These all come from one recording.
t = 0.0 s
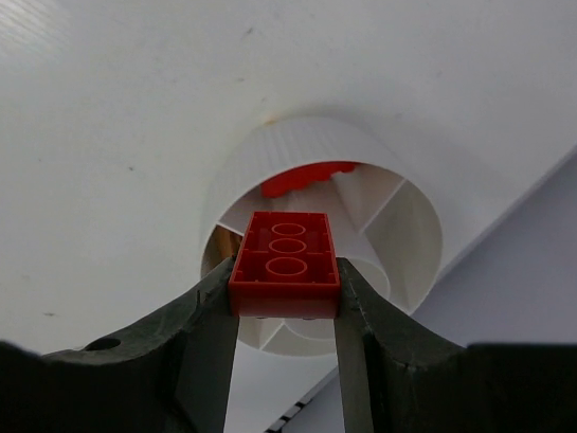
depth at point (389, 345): 7.1 cm
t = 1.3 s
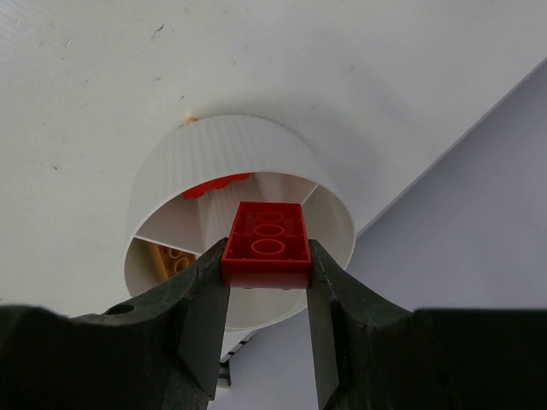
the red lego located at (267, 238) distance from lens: 13.7 cm
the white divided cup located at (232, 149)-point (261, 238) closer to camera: point (261, 238)
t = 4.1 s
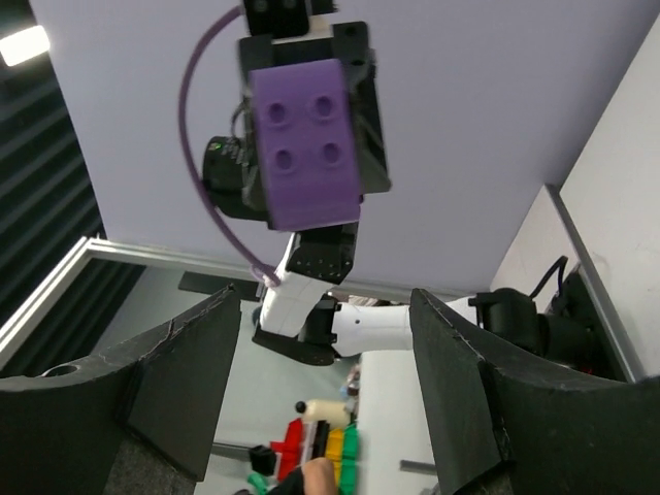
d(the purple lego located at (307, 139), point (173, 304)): 371.0 cm
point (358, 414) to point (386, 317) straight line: 190.2 cm
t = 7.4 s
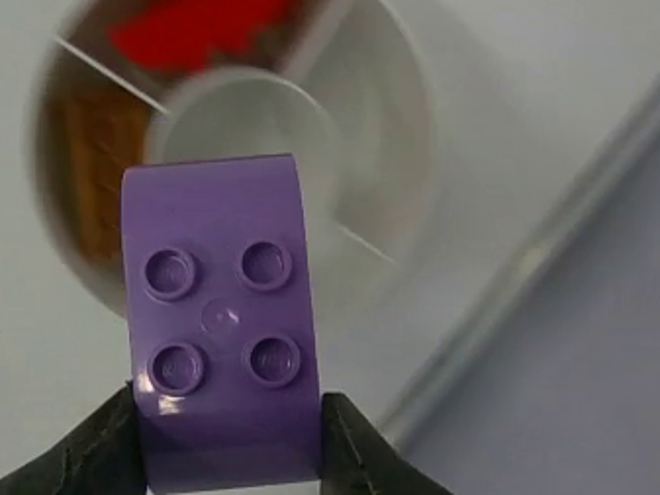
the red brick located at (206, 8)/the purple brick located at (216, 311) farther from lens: the red brick
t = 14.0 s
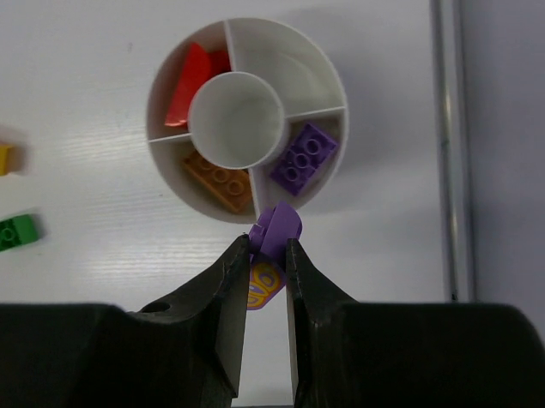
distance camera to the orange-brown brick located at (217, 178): 27.6 cm
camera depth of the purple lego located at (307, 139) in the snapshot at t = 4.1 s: 13.9 cm
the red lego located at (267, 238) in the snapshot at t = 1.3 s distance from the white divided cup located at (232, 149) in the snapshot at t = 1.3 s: 6.9 cm
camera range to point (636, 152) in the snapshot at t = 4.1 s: 49.1 cm
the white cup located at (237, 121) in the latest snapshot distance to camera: 24.6 cm
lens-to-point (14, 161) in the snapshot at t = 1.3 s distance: 22.6 cm
